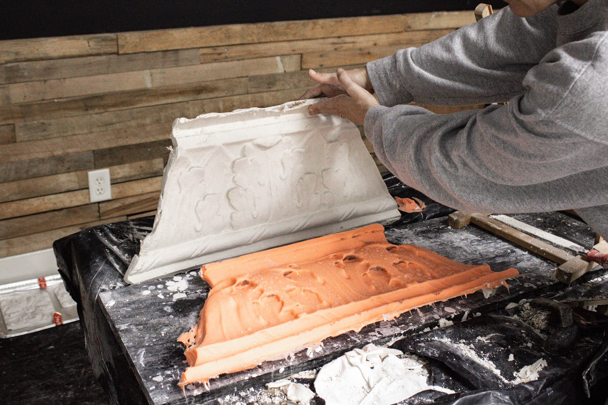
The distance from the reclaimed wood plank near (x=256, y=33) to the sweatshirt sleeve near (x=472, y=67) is 102 centimeters.
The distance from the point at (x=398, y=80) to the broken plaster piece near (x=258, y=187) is 44 centimeters.
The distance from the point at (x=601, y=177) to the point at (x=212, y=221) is 90 centimeters.
